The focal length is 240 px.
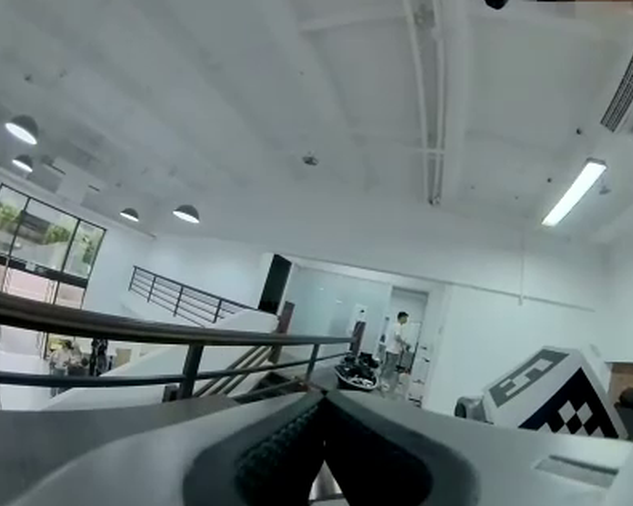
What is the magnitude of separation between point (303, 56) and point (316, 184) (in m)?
2.565

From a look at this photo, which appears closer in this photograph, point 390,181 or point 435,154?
point 435,154

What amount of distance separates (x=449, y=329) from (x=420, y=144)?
257.8cm

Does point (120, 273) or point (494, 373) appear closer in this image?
point (494, 373)

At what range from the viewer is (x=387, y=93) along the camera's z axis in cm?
229.6

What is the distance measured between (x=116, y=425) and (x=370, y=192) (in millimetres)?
4283

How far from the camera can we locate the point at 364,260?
3912 mm

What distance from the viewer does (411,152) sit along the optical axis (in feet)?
9.932

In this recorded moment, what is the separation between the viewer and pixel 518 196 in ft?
9.149

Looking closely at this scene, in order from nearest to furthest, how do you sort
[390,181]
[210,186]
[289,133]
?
[289,133] → [390,181] → [210,186]

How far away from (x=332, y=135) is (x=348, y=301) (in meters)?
3.325

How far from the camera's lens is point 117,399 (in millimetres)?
1500

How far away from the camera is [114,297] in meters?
5.413

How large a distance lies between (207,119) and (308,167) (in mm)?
1793

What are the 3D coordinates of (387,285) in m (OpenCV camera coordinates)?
(1.472, 0.676, 4.888)

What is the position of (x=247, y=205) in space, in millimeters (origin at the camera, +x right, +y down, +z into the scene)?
(-1512, -1052, 5214)

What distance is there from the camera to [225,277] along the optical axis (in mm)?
5112

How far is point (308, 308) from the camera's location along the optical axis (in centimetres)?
537.5

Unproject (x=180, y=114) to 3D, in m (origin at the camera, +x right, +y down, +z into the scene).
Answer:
(-2.125, -2.207, 3.290)

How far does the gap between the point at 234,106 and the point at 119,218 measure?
473.9 cm

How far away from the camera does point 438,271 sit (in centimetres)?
337.2

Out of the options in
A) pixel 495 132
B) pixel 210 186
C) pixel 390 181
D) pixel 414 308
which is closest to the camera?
pixel 495 132

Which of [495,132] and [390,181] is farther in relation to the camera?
[390,181]
